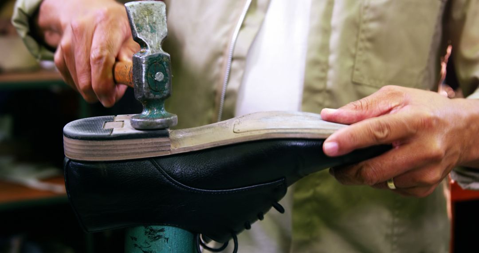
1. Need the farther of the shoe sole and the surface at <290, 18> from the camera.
The surface at <290, 18>.
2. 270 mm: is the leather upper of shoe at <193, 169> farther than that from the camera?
Yes.
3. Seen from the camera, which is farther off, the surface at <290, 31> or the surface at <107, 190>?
The surface at <290, 31>.
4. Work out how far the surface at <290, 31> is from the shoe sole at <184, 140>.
218 mm.
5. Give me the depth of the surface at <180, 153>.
551 mm.
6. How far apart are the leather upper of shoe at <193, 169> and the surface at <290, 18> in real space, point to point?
244 mm.
